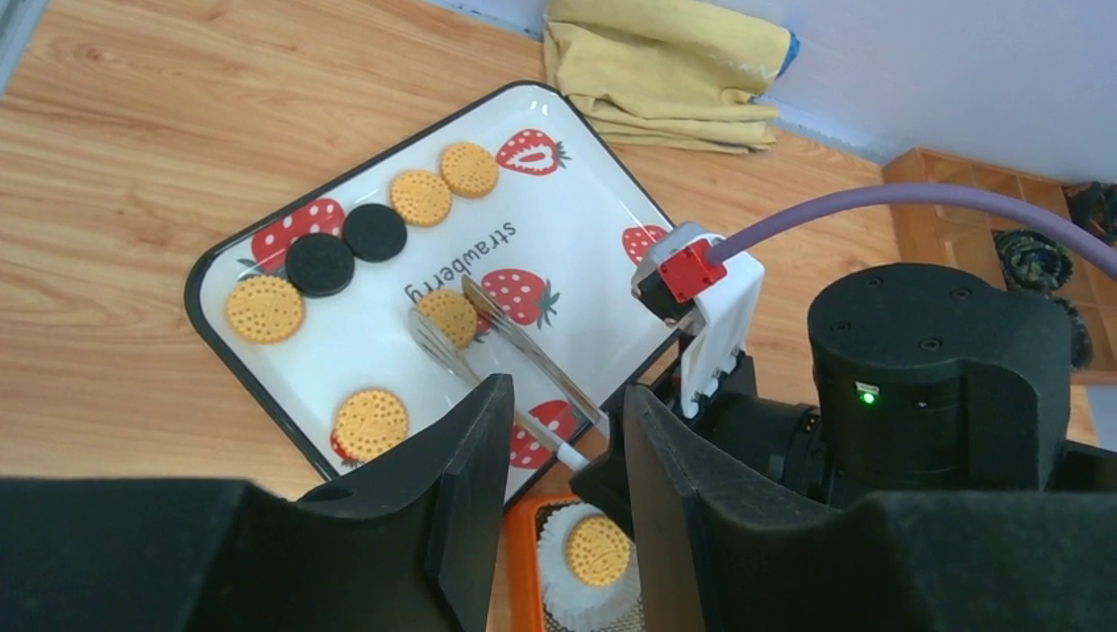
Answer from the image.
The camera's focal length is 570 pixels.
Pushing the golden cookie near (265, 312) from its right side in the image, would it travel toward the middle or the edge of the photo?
the edge
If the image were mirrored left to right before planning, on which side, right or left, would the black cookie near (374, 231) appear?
right
